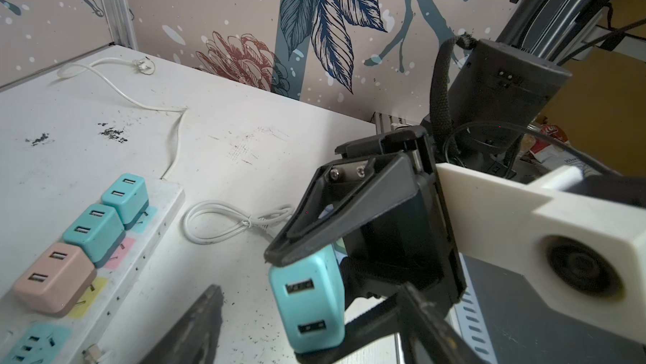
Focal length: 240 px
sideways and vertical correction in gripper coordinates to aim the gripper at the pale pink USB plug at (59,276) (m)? It's 0.208 metres left and 0.090 metres down.
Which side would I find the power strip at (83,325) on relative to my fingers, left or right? My answer: left.
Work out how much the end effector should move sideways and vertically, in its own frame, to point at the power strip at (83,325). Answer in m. Go 0.203 metres left and 0.140 metres down.
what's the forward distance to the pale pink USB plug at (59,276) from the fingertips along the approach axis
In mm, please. Roughly 81 millimetres ahead of the tips.
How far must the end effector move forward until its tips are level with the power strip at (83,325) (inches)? 2.9 inches ahead.
